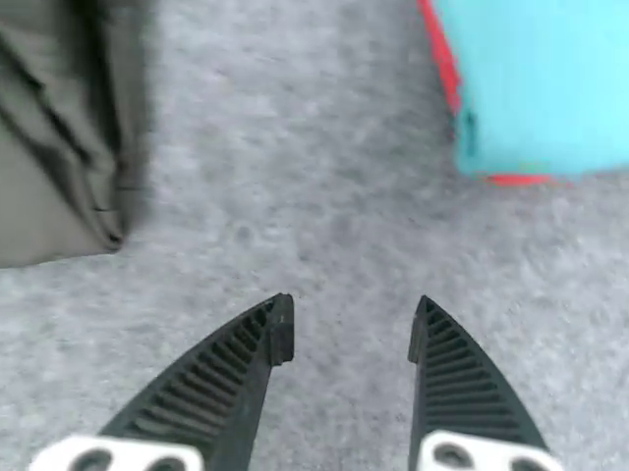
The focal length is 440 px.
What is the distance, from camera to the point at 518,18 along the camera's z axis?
126mm

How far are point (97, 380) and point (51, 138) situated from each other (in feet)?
0.30

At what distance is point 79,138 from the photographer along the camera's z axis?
15.9 centimetres

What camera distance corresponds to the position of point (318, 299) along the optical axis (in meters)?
0.18

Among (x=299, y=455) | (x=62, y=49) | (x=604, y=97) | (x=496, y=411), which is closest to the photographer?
(x=496, y=411)

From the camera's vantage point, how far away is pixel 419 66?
0.17 m

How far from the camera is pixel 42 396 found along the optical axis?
0.17 meters

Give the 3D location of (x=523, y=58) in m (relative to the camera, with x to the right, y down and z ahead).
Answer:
(0.057, -0.050, 0.126)

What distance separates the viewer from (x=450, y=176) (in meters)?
0.18

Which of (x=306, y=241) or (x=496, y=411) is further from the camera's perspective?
(x=306, y=241)

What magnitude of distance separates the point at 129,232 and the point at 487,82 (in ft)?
0.43

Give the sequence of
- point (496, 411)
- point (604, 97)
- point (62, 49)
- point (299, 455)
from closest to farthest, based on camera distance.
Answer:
point (496, 411)
point (604, 97)
point (62, 49)
point (299, 455)

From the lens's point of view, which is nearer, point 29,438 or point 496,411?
point 496,411

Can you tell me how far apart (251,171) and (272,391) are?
89 mm

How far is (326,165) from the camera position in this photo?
17.1cm

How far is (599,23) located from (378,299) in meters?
0.12

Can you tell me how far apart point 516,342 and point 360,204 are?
0.09 metres

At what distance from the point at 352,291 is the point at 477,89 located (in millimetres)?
89

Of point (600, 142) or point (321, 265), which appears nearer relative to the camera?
point (600, 142)

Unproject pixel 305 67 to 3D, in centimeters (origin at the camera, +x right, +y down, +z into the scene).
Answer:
(-0.7, -6.3, 16.6)

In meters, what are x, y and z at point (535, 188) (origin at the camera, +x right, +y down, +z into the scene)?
(0.087, -0.019, 0.184)

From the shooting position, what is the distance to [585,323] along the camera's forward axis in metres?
0.19

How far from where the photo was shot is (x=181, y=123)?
16.3 centimetres
